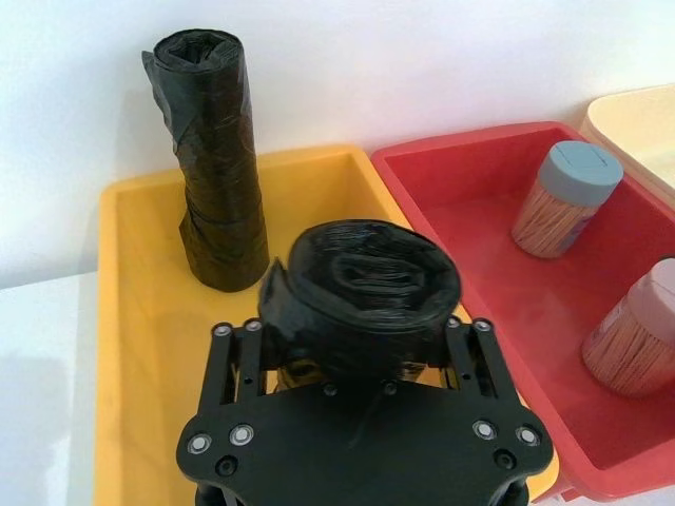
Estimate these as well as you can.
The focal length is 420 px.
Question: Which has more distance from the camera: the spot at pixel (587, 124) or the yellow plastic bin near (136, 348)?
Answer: the spot at pixel (587, 124)

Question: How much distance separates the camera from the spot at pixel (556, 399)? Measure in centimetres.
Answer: 27 centimetres

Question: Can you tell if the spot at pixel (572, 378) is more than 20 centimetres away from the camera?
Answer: yes

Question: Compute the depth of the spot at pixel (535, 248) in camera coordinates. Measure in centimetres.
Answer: 35 centimetres

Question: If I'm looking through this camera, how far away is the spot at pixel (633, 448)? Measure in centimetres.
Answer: 25 centimetres

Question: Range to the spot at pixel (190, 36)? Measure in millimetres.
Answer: 217 millimetres

